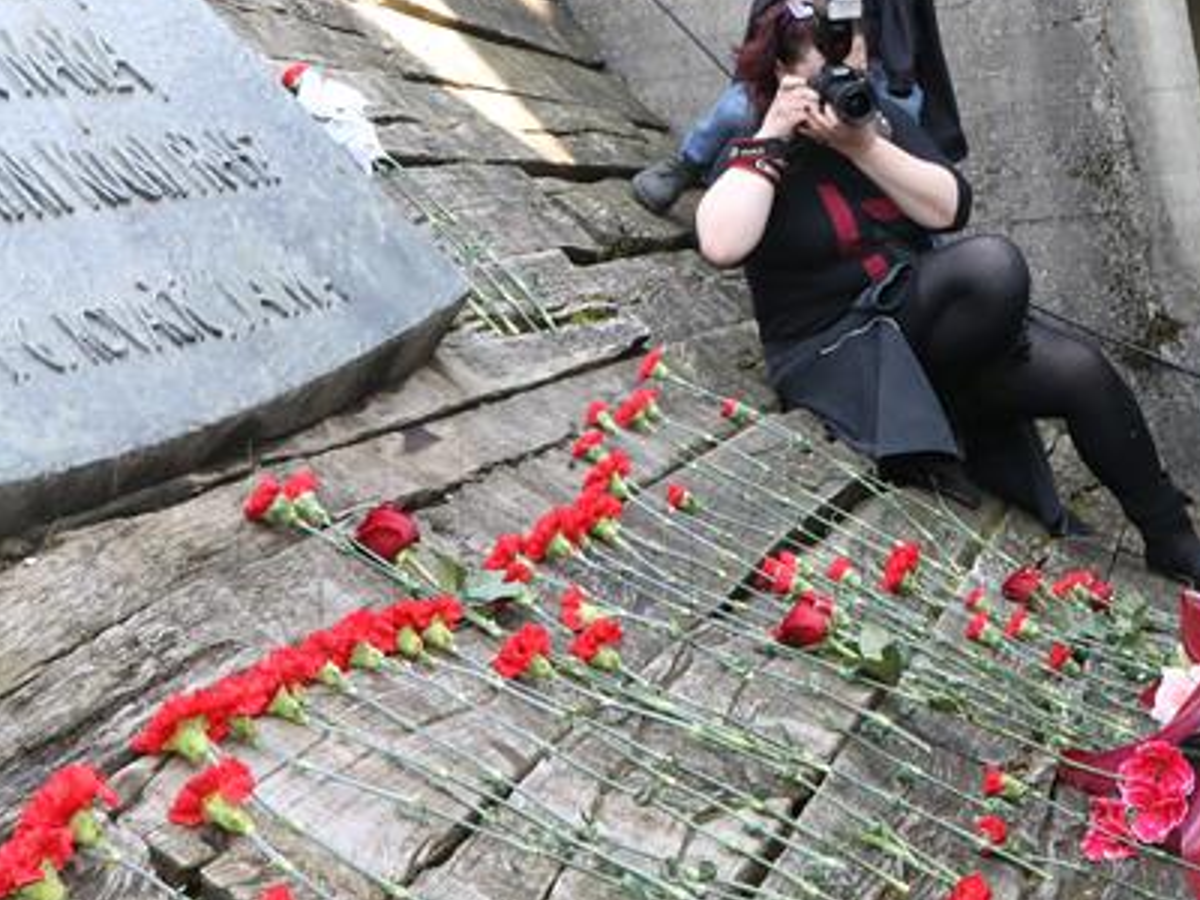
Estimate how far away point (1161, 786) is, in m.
2.410
